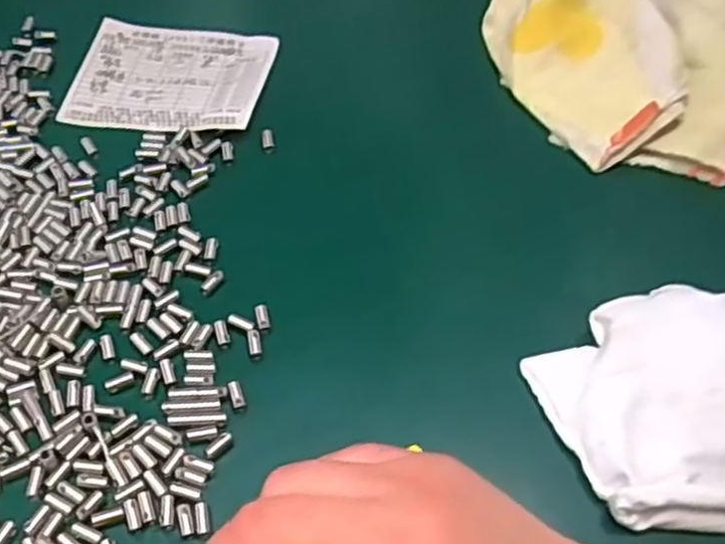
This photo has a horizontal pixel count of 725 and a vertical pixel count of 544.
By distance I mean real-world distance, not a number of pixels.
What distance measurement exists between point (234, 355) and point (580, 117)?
222mm

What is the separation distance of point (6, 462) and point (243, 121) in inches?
8.34

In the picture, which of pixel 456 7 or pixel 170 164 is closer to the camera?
pixel 170 164

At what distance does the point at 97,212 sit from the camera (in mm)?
366

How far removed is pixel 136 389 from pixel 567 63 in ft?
0.94

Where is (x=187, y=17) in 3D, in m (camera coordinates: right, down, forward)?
(-0.141, -0.201, 0.607)

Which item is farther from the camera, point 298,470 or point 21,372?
point 21,372

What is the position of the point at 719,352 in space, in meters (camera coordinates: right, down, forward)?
(0.139, 0.033, 0.326)

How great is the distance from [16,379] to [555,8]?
340 millimetres

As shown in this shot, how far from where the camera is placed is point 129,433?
0.970 ft

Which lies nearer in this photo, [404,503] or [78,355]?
[404,503]

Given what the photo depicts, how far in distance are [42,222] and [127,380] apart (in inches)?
4.05

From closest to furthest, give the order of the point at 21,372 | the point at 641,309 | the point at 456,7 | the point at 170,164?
the point at 21,372
the point at 641,309
the point at 170,164
the point at 456,7

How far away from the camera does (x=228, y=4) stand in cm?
61.1

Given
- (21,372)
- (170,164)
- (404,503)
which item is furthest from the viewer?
(170,164)

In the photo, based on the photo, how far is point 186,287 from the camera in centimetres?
34.4

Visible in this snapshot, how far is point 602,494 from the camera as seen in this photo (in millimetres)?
297

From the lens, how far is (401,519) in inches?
7.87

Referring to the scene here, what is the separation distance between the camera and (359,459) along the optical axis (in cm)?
23.1

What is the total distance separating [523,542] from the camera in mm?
218

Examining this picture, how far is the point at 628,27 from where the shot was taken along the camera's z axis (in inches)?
17.11

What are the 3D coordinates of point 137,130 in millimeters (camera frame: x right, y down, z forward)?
(-123, -76, 406)

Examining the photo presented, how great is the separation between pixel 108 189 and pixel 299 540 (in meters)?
0.24
